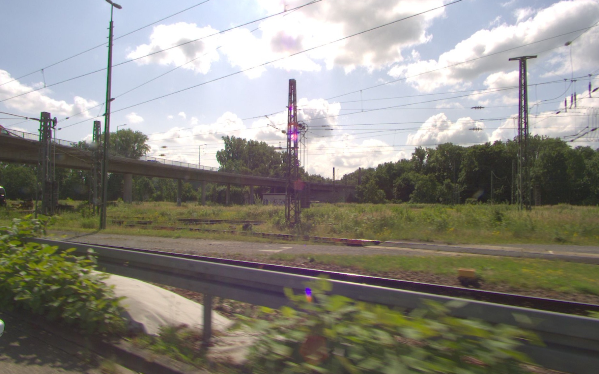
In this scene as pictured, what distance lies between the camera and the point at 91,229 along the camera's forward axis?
1727cm

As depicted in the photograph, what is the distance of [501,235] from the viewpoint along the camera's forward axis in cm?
1522

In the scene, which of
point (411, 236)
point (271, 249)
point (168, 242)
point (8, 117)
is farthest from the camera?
point (8, 117)

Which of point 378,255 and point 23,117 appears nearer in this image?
point 378,255

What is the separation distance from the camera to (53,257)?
157 inches

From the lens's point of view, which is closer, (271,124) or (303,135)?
(271,124)

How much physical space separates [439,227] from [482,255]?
621cm

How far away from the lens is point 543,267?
832 cm

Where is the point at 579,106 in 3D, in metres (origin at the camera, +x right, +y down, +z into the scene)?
(17.04, -4.70, 20.38)

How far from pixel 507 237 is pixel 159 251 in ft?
48.1

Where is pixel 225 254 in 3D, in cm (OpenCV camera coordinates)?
(-231, 201, 1024)

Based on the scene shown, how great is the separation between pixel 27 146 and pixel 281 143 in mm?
36290

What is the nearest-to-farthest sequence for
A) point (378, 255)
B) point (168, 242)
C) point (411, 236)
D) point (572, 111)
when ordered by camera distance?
1. point (378, 255)
2. point (168, 242)
3. point (411, 236)
4. point (572, 111)

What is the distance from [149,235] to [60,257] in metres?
12.0

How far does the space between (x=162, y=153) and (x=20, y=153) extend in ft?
83.2

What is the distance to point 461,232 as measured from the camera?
52.9 ft

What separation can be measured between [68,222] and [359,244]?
1841 centimetres

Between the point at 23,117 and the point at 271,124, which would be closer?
the point at 271,124

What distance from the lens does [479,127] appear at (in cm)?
1957

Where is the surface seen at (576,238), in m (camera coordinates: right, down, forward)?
(11.79, 2.09, 14.17)

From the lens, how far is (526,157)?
29.5 meters

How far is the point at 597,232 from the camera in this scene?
48.7ft

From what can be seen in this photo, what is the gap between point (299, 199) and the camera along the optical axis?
21443 mm
